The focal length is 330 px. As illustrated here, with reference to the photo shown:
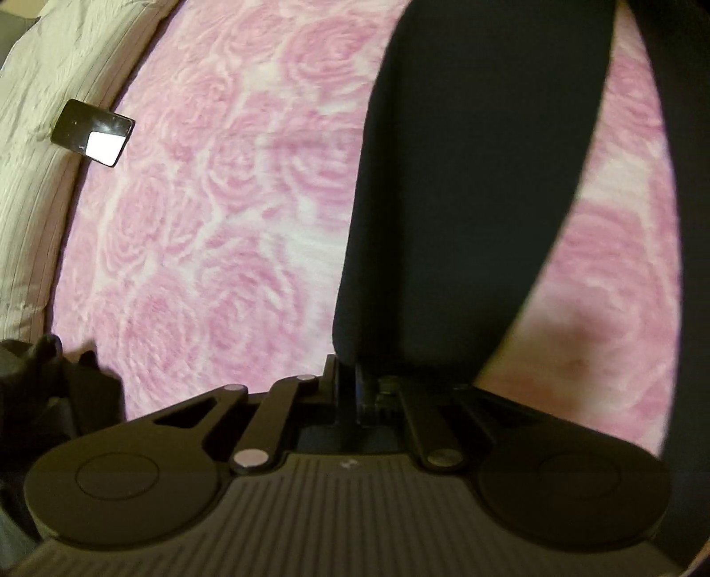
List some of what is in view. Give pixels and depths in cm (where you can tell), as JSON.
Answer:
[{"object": "dark garment", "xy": [479, 186], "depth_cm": 18.9}, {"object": "pink rose-patterned blanket", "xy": [230, 214], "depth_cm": 25.4}, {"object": "pale ribbed bedcover", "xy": [39, 147]}]

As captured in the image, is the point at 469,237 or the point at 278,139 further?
the point at 278,139

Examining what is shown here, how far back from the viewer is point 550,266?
0.173 meters

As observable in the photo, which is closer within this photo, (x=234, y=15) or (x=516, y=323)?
(x=516, y=323)

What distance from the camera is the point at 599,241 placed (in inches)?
6.41

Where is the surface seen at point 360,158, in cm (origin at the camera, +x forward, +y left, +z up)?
(21.5, -0.6, 8.6)

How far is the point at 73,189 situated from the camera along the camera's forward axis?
37.8 cm

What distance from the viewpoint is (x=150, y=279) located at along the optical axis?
0.917 feet

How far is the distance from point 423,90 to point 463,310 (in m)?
0.157

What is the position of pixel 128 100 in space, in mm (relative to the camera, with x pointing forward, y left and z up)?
(360, 339, 279)

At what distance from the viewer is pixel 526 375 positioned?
171 millimetres

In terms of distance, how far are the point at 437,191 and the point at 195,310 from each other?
20.8 centimetres

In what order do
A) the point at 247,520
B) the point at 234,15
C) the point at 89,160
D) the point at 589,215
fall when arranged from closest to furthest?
1. the point at 247,520
2. the point at 589,215
3. the point at 234,15
4. the point at 89,160

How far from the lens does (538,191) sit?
0.180 metres

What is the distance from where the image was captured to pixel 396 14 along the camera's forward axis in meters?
0.234

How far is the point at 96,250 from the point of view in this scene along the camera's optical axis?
1.068 feet

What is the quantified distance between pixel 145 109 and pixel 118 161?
0.079 meters

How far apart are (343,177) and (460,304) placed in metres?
0.118
